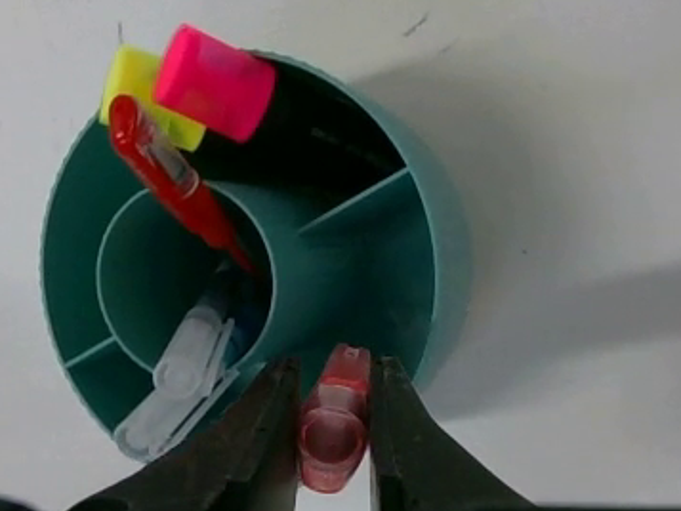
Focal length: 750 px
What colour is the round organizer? Teal green
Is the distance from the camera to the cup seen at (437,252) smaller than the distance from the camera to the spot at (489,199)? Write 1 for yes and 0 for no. 1
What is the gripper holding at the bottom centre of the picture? A pen or marker
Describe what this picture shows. A gripper holds a reddish pen or marker over a round teal desk organizer containing pens and highlighters on a white surface.
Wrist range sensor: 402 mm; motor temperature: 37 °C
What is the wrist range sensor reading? 402 mm
